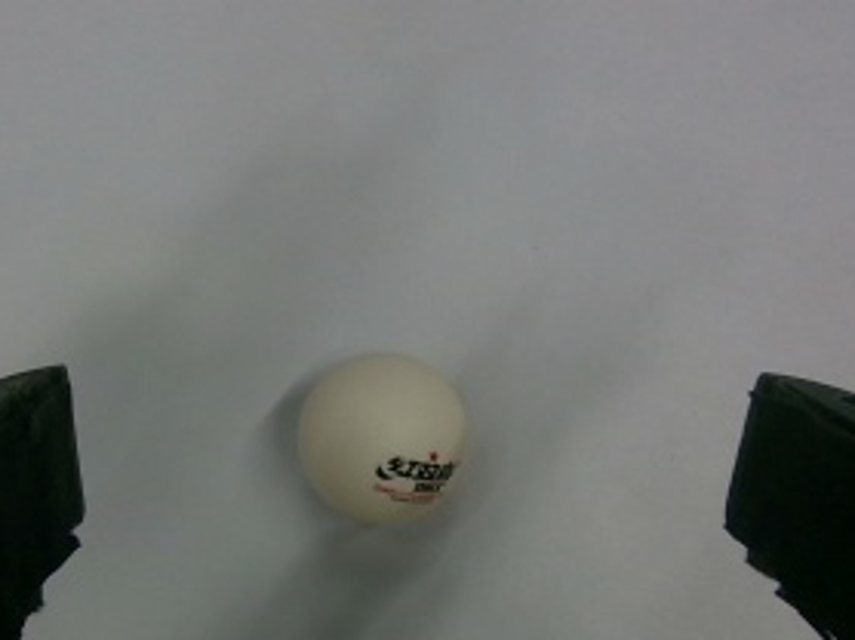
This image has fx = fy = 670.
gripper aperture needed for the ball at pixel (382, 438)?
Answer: Approximately 3.8cm.
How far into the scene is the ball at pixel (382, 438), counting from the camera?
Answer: Approximately 14.1cm.
